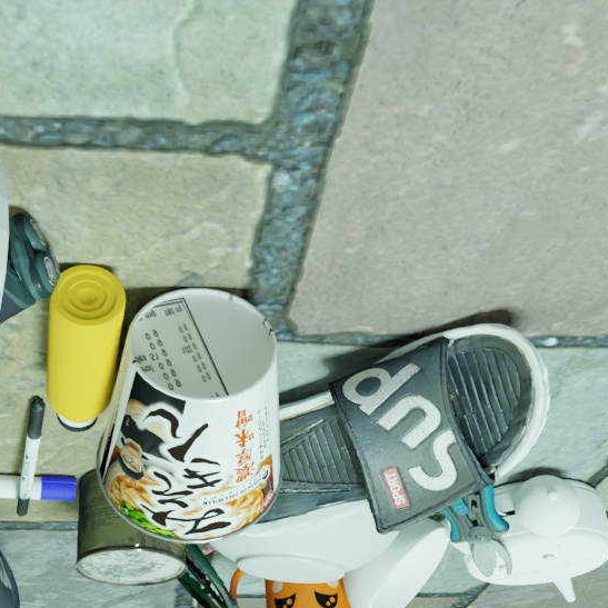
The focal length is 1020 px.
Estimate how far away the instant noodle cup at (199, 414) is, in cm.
62.6
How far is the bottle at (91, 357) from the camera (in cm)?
63.2
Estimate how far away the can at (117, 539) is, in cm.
83.6
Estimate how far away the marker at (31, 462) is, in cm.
76.9
